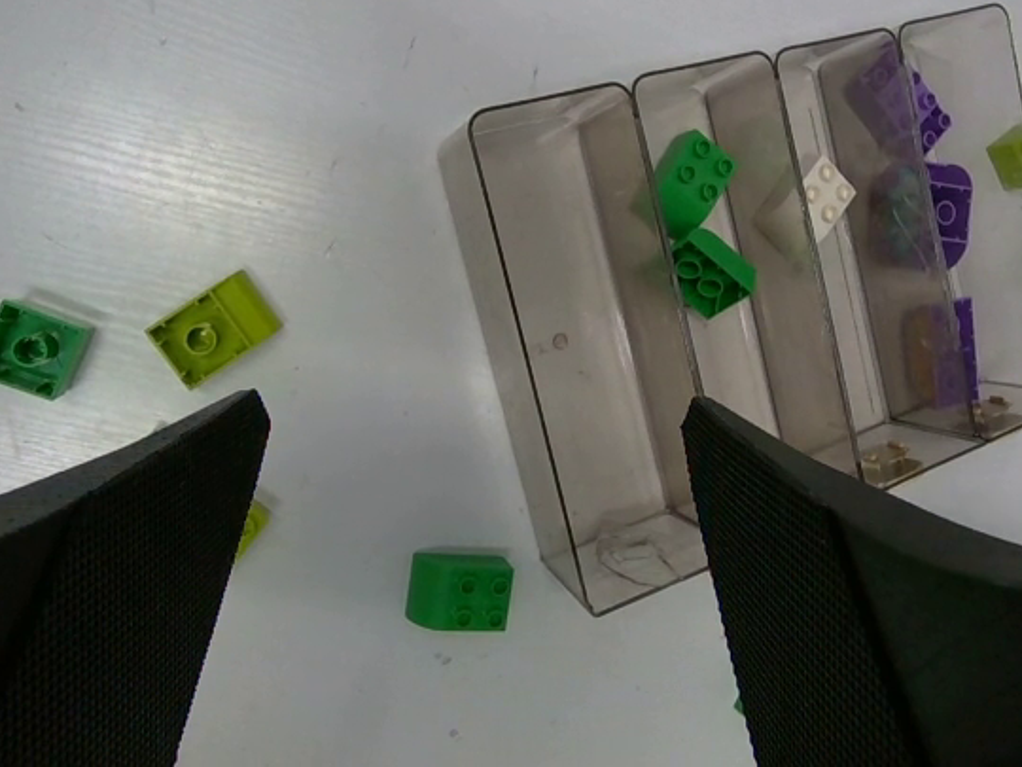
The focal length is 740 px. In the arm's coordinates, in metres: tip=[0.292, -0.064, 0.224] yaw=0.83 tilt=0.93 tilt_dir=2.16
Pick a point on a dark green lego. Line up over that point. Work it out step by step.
Dark green lego: at (716, 275)
Where the gripper would land: (353, 357)
Error right in the picture ≈ 0.179 m
Error up in the picture ≈ 0.043 m
Picture right, in the arm's axes = (cos(yaw), sin(yaw)) = (cos(0.83), sin(0.83)) = (0.675, 0.738)
Picture up, in the arm's axes = (-sin(yaw), cos(yaw)) = (-0.738, 0.675)
Move = error right · picture right + error up · picture up = 0.179 · (0.675, 0.738) + 0.043 · (-0.738, 0.675) = (0.089, 0.161) m
New position = tip + move = (0.292, -0.064) + (0.089, 0.161) = (0.381, 0.097) m
Length of the move = √(0.089² + 0.161²) = 0.184 m
Lined up already (within 0.02 m)? 0.184 ≥ 0.02, so no
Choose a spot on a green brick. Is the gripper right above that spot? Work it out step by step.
Green brick: at (458, 591)
Where the gripper would land: (353, 357)
Error right in the picture ≈ 0.048 m
Error up in the picture ≈ -0.110 m
Picture right, in the arm's axes = (cos(yaw), sin(yaw)) = (cos(0.83), sin(0.83)) = (0.675, 0.738)
Picture up, in the arm's axes = (-sin(yaw), cos(yaw)) = (-0.738, 0.675)
Move = error right · picture right + error up · picture up = 0.048 · (0.675, 0.738) + (-0.110) · (-0.738, 0.675) = (0.114, -0.039) m
New position = tip + move = (0.292, -0.064) + (0.114, -0.039) = (0.406, -0.103) m
Length of the move = √(0.114² + (-0.039)²) = 0.120 m
Lined up (within 0.02 m)? 0.120 ≥ 0.02, so no
